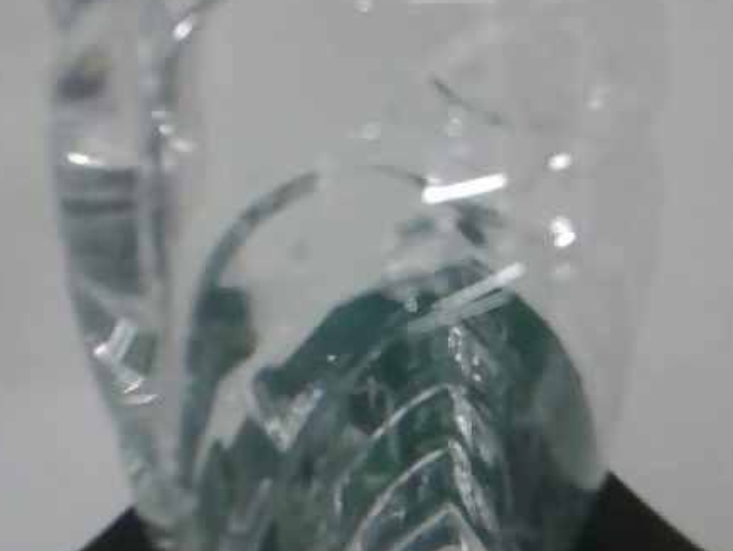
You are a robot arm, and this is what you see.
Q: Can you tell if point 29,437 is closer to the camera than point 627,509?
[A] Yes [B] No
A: B
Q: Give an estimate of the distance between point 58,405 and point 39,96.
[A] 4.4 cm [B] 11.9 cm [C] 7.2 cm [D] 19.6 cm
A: B
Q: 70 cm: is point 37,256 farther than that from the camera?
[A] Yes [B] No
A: B
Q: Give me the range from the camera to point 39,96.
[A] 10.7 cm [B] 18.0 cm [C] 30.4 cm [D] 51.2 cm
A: C
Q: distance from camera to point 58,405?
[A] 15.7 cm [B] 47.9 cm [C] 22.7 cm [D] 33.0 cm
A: D
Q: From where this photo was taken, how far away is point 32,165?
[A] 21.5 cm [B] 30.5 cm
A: B
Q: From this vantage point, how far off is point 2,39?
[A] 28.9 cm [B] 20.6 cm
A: A
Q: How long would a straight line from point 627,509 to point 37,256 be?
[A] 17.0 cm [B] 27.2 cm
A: B
